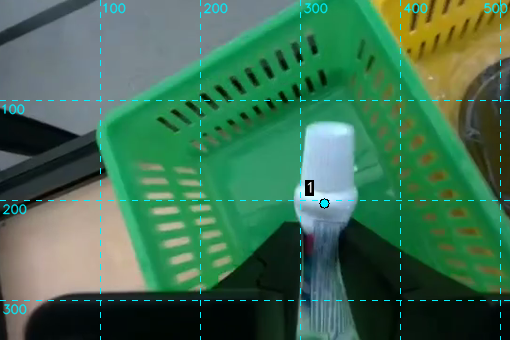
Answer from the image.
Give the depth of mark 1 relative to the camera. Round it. 9 cm
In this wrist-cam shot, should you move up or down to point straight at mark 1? up
